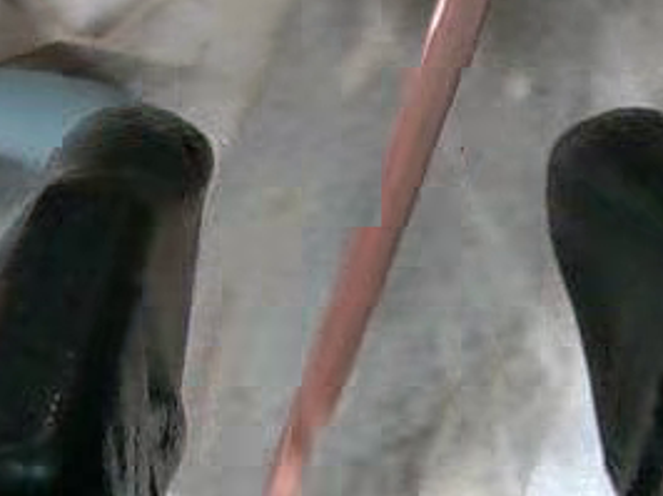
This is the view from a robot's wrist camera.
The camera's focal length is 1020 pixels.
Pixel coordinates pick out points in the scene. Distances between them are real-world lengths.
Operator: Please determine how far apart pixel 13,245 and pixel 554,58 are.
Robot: 695 mm
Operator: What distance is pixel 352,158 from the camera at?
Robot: 770 mm
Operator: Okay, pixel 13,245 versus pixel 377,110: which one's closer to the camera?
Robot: pixel 13,245
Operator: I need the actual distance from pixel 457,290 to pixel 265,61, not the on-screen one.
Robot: 239 mm
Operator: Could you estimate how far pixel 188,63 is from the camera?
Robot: 820 mm
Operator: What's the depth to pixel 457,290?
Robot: 736 mm
